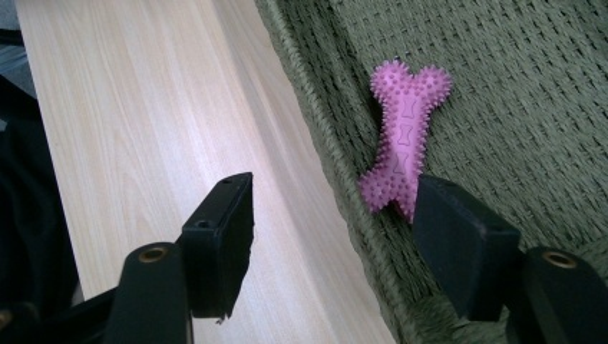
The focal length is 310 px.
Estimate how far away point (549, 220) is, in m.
0.223
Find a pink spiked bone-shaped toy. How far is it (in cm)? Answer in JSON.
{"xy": [407, 93], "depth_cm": 22.6}
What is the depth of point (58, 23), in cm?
32.6
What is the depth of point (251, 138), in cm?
27.1
